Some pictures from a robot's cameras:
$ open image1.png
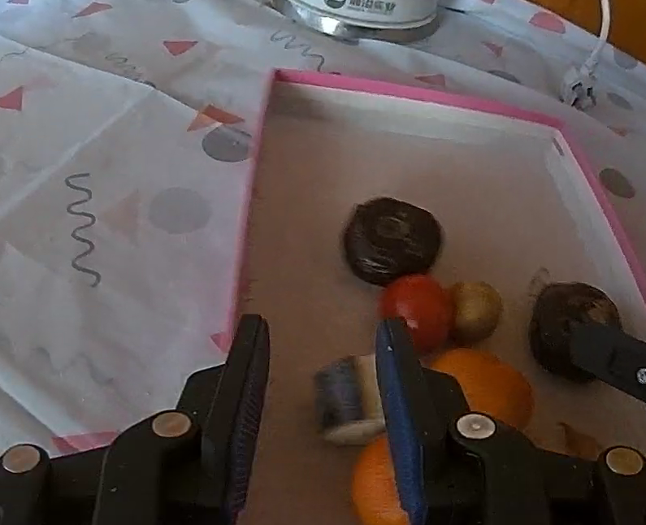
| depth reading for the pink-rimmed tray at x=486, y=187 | 26.9 cm |
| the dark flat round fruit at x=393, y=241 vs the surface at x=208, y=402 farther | The dark flat round fruit at x=393, y=241 |
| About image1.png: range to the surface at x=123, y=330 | 18.1 cm |
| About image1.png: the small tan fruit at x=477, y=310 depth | 19.0 cm |
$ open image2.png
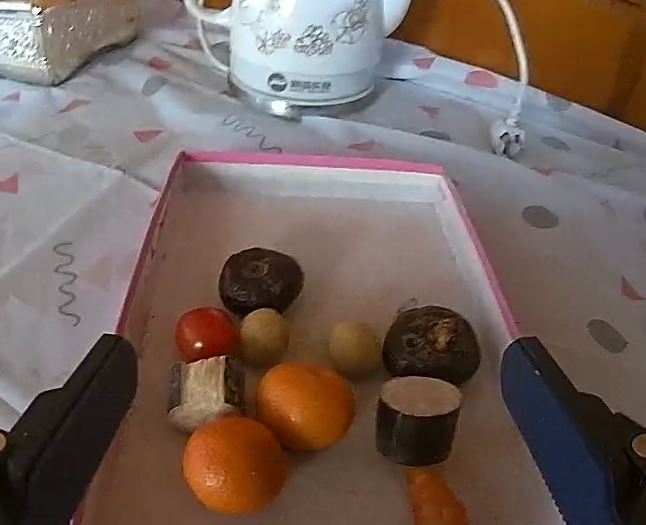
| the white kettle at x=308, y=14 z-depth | 37.9 cm |
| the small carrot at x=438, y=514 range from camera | 17.5 cm |
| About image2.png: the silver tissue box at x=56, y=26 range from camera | 41.5 cm |
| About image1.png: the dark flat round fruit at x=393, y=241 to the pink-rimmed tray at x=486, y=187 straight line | 9.4 cm |
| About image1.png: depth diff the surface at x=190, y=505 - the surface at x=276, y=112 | -20.5 cm |
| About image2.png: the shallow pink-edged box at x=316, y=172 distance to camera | 33.7 cm |
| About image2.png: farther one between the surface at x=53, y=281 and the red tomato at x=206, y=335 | The surface at x=53, y=281 |
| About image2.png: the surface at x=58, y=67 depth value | 44.2 cm |
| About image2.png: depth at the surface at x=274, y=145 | 37.9 cm |
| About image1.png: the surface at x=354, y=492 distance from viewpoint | 14.7 cm |
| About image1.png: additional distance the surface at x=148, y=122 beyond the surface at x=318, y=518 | 10.9 cm |
